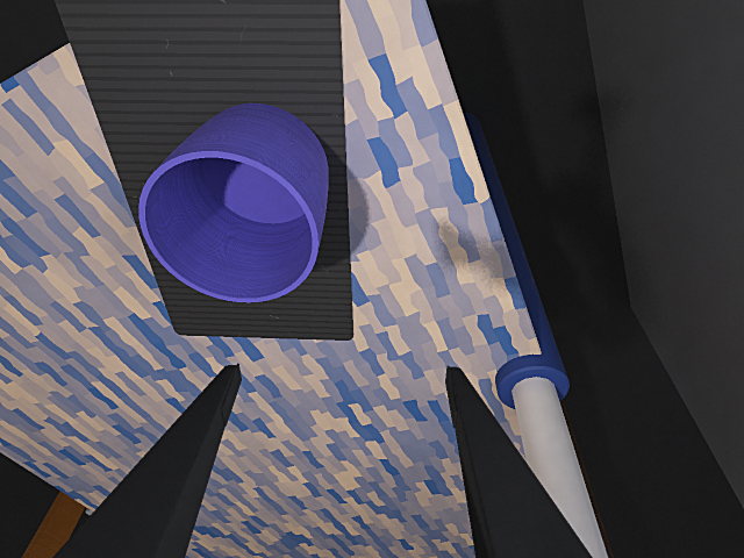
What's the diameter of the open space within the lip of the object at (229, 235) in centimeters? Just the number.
12.8
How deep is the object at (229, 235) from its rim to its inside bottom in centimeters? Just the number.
11.2
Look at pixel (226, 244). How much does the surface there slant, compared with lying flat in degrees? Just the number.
87
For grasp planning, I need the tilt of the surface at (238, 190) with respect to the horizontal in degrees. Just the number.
0
